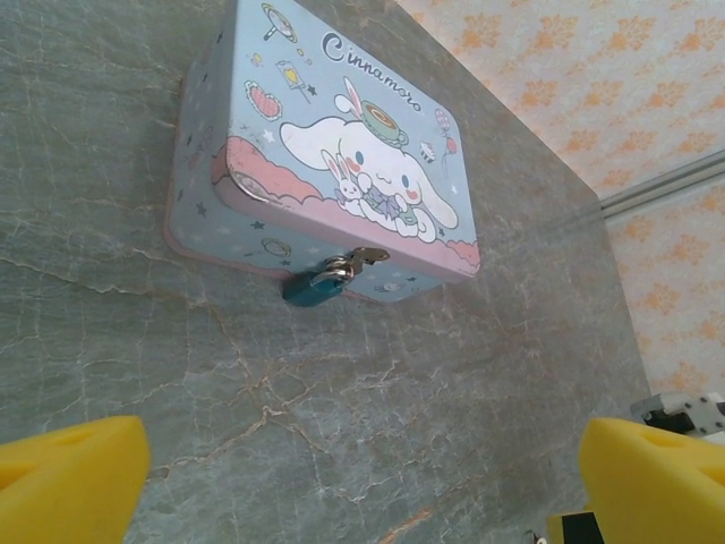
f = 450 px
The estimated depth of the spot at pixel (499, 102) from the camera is 61.9 cm.
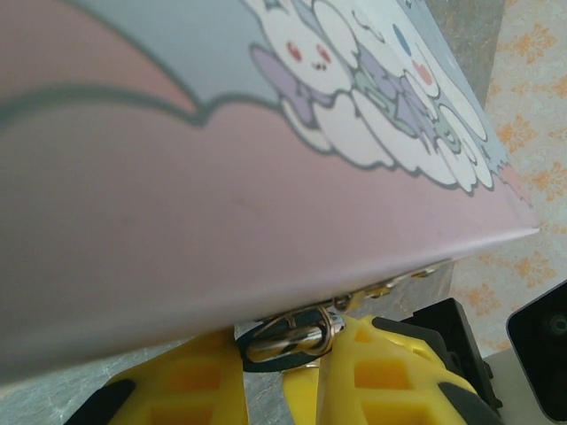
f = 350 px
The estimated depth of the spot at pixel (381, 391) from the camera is 6.1 cm.
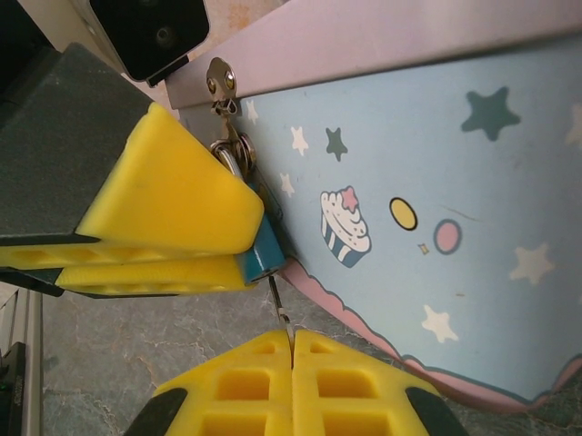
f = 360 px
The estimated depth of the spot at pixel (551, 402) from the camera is 12.1 cm.
